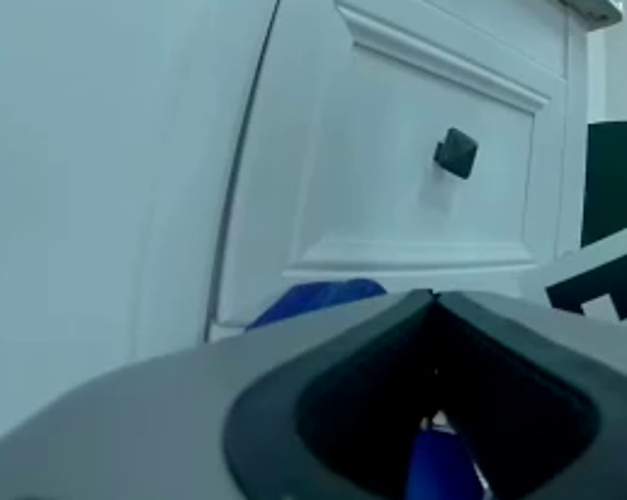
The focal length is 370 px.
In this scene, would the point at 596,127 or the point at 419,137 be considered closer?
the point at 419,137

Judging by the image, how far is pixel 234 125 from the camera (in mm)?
197

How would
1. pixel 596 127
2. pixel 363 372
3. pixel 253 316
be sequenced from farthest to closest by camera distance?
pixel 596 127 → pixel 253 316 → pixel 363 372

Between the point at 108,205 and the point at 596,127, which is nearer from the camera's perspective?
the point at 108,205

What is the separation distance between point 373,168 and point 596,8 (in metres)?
0.34

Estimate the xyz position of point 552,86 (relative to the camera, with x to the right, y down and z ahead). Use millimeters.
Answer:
(229, -150, 278)

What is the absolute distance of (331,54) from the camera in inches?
8.00

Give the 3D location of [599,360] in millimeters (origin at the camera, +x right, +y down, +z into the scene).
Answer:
(56, 28, 65)

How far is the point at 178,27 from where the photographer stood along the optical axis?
178mm

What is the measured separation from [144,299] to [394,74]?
0.664ft

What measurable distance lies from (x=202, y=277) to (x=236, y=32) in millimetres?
134

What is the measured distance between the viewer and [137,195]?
0.19 metres

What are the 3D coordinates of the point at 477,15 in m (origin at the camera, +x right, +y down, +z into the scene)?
(0.128, -0.189, 0.236)

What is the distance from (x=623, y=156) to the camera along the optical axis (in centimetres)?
47.2

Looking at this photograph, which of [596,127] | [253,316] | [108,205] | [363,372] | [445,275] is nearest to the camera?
[363,372]

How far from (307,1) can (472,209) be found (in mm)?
199

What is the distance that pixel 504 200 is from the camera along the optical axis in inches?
11.23

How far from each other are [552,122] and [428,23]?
0.578 ft

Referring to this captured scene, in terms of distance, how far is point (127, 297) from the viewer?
201 mm

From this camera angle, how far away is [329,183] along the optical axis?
0.23m

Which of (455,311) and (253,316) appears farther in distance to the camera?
(253,316)

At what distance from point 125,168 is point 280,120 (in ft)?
0.28

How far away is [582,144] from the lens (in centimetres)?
31.2
